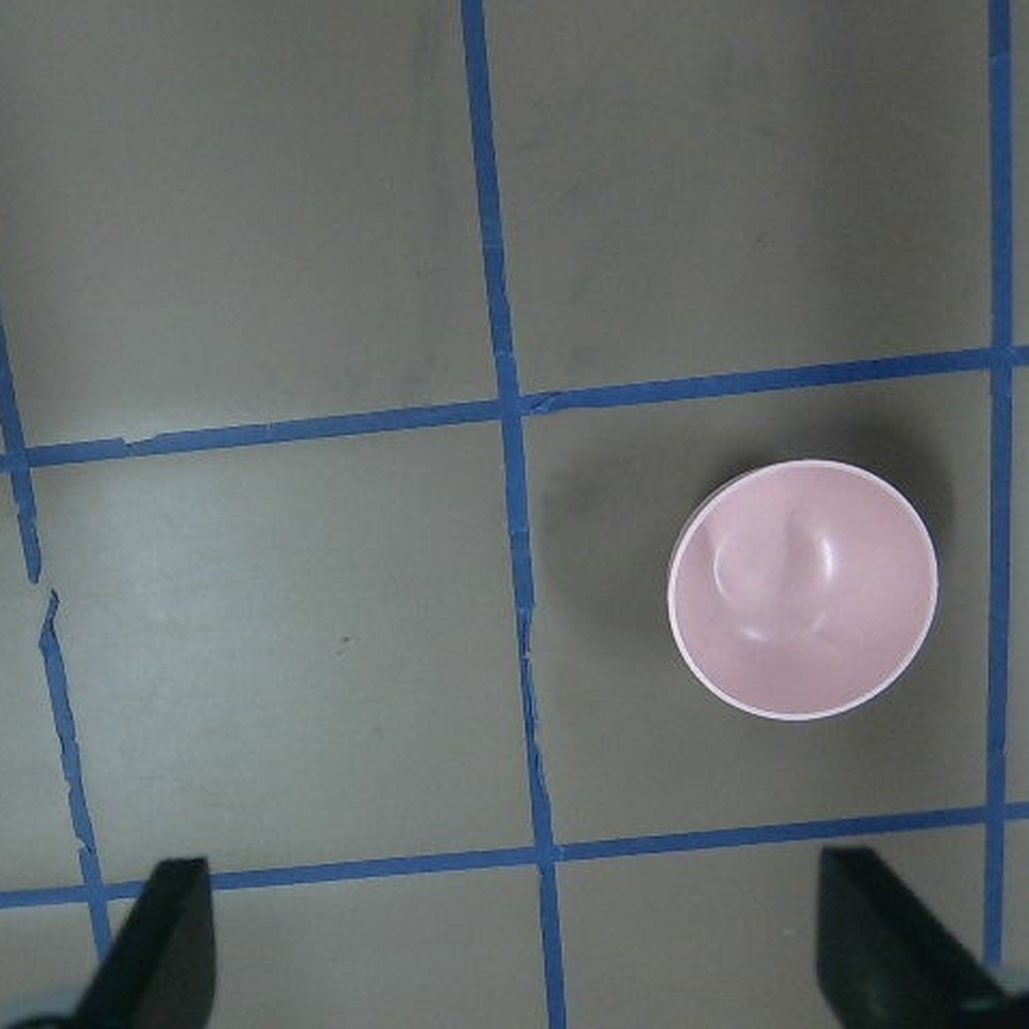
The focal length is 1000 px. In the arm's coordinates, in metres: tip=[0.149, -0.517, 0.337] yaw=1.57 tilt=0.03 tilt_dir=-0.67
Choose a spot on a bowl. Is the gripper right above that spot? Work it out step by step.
Bowl: pixel (804, 579)
Where the gripper would land: (473, 540)
Offset right in the picture: about 0.163 m
Offset up in the picture: about -0.023 m
Picture right, in the arm's axes = (cos(yaw), sin(yaw)) = (cos(1.57), sin(1.57)) = (0.001, 1.000)
Picture up, in the arm's axes = (-sin(yaw), cos(yaw)) = (-1.000, 0.001)
Move = offset right * picture right + offset up * picture up = 0.163 * (0.001, 1.000) + (-0.023) * (-1.000, 0.001) = (0.023, 0.163) m
Target = tip + move = (0.149, -0.517) + (0.023, 0.163) = (0.172, -0.354) m
Distance to move = sqrt(0.023^2 + 0.163^2) = 0.165 m
Lined up (within 0.02 m)? 0.165 >= 0.02, so no
